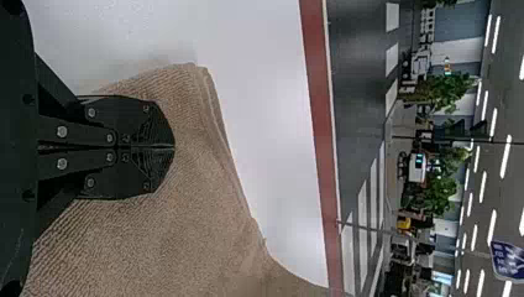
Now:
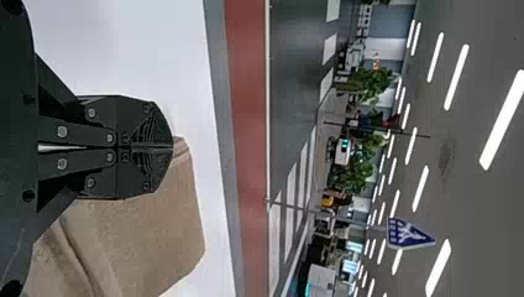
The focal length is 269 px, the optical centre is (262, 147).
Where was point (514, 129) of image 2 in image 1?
out of view
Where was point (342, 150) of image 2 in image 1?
[417, 166]
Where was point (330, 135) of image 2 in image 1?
[401, 150]
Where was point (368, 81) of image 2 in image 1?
[441, 88]
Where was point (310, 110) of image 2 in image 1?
[377, 125]
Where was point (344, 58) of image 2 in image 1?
[408, 67]
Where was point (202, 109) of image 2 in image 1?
[302, 103]
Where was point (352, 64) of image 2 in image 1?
[419, 73]
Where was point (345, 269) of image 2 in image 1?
out of view
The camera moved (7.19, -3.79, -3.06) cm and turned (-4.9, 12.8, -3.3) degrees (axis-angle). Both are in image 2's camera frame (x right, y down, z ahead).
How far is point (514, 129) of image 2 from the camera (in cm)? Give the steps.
Same point in image 1: out of view, so can't triangulate
Depth by eye ≈ 300.2 cm
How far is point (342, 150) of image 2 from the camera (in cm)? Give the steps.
Same point in image 1: (417, 166)
Lens distortion: small
Corrected for the turn = (417, 166) rotated by (4.9, -12.8, 3.3) degrees = (344, 149)
Shift in x = 344 - 342 = 2 px, too small to triangulate
Depth by eye ≈ 830.5 cm
